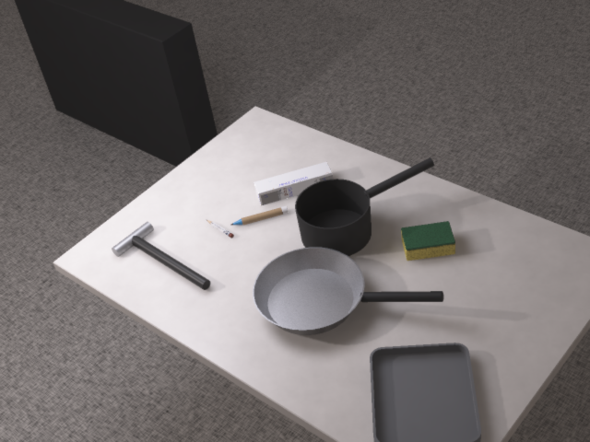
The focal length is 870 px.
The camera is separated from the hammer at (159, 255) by 2.0m.
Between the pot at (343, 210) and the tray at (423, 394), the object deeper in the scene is the pot.
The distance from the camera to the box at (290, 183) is 2.1m.
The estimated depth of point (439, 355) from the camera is 1.7m.
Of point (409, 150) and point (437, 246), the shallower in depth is point (437, 246).
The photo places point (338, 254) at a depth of 1.9m.
